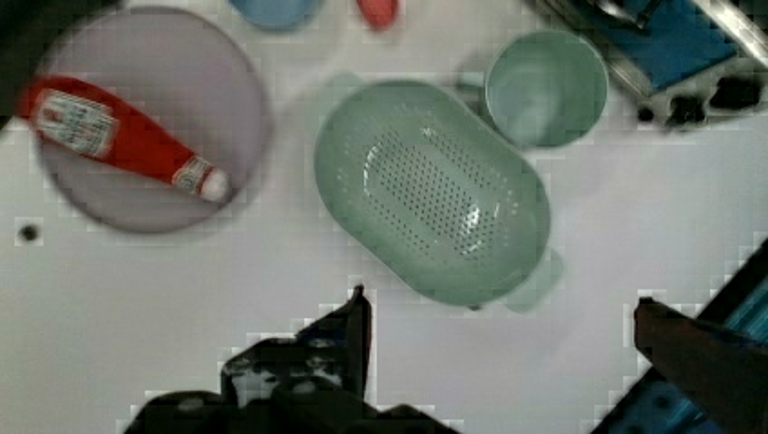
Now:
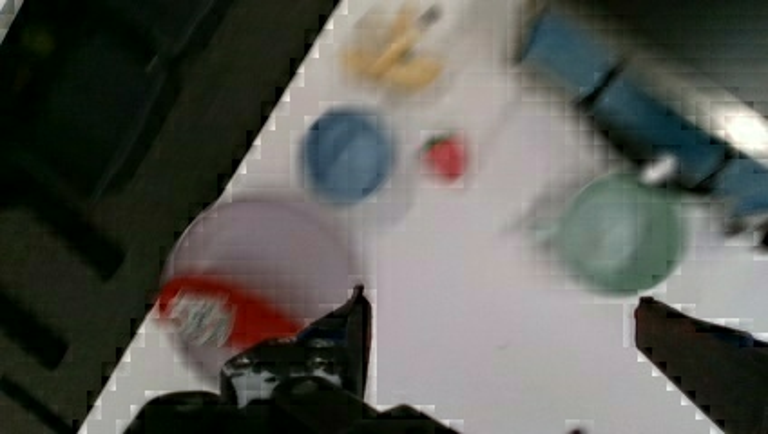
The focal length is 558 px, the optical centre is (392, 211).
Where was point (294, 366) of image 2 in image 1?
on the gripper
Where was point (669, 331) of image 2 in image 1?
on the gripper
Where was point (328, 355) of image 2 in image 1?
on the gripper
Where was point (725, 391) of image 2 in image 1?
on the gripper
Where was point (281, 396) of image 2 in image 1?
on the gripper
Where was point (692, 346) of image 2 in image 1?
on the gripper
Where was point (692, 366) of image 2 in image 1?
on the gripper
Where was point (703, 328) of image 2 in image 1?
on the gripper
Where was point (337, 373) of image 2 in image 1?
on the gripper
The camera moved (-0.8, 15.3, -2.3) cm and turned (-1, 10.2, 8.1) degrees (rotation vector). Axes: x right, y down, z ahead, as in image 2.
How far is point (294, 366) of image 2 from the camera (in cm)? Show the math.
In image 1: it moves with the camera, so can't triangulate
Estimated depth ≈ 11.1 cm
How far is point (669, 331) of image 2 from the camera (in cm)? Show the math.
In image 1: it moves with the camera, so can't triangulate
Estimated depth ≈ 15.2 cm
